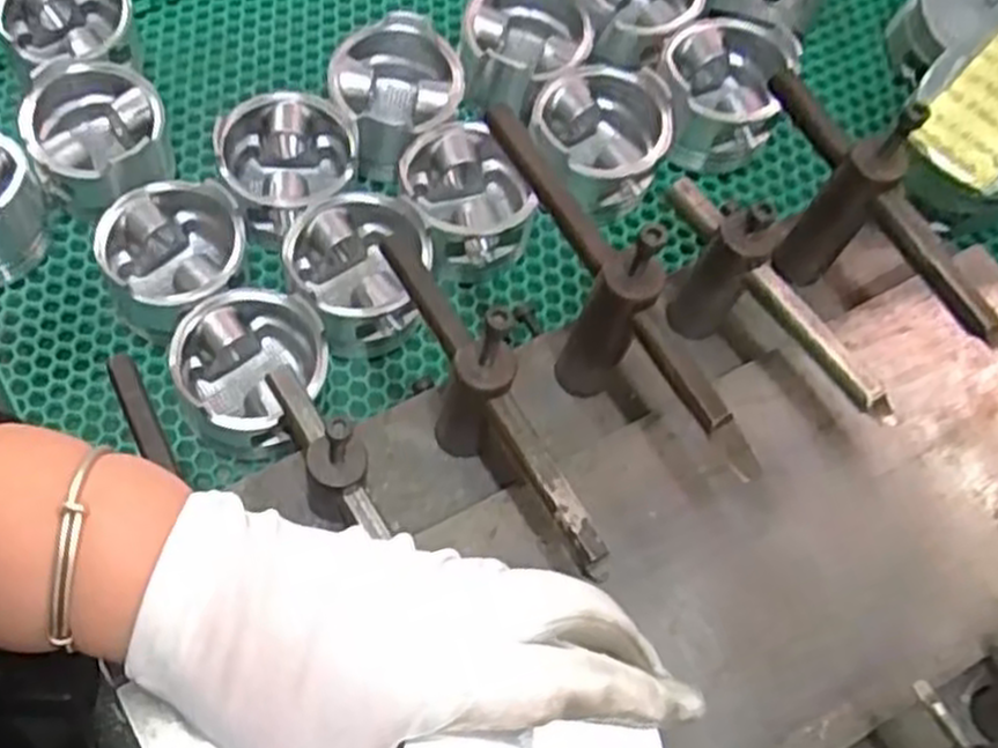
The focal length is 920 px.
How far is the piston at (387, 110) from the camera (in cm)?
55.3
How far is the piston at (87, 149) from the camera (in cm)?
52.9
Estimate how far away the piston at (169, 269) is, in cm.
50.9
